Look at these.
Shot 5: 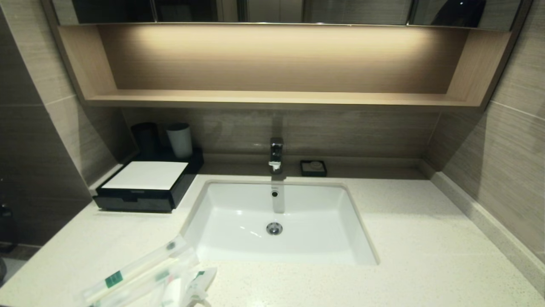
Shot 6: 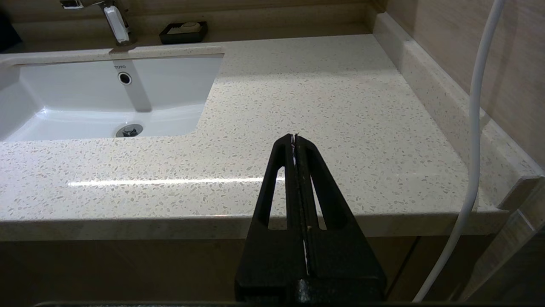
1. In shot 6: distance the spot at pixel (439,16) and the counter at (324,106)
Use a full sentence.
As the crow flies, the spot at pixel (439,16) to the counter at (324,106) is 173 millimeters.
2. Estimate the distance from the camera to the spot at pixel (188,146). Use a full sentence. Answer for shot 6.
From where the picture was taken, the spot at pixel (188,146) is about 321 millimeters away.
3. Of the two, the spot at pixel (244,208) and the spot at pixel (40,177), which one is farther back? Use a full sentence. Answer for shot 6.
Of the spot at pixel (244,208) and the spot at pixel (40,177), the one sitting further away is the spot at pixel (40,177).
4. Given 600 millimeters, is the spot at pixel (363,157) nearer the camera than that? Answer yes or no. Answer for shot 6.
yes
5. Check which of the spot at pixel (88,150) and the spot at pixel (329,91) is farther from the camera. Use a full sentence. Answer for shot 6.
In terms of distance to the camera, between the spot at pixel (88,150) and the spot at pixel (329,91) the larger belongs to the spot at pixel (329,91).
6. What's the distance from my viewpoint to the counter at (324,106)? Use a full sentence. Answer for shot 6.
The picture puts the counter at (324,106) at a depth of 356 millimeters.
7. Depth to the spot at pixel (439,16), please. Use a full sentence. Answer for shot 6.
In camera coordinates, the spot at pixel (439,16) has a depth of 328 millimeters.
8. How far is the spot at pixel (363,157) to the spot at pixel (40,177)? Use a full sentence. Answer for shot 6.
The spot at pixel (40,177) lies at a distance from the spot at pixel (363,157) of about 353 millimeters.
